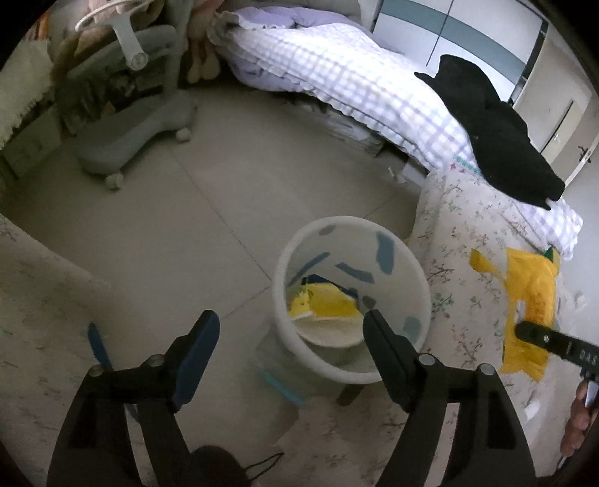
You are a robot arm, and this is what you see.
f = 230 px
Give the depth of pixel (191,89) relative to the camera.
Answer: 1010 millimeters
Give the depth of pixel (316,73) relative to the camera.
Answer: 591 millimeters
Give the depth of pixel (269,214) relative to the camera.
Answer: 641 millimeters
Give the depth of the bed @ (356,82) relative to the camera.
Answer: 525 millimeters
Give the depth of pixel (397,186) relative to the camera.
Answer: 823 millimeters
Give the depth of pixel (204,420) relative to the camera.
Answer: 358 millimeters
